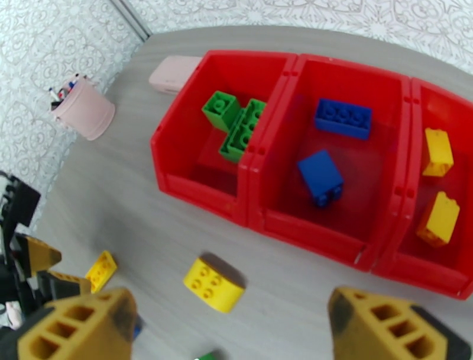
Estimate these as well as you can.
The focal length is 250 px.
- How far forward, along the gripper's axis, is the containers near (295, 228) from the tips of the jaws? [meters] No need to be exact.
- ~0.10 m.
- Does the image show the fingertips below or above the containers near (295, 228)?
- Below.
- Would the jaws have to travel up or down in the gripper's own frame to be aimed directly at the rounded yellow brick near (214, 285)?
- Down.
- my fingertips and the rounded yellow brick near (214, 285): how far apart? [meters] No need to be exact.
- ~0.15 m.
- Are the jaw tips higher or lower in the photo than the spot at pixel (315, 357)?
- Higher.
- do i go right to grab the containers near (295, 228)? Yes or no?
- Yes.
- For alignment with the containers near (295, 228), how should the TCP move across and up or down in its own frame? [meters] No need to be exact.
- Right by 0.05 m, down by 0.04 m.
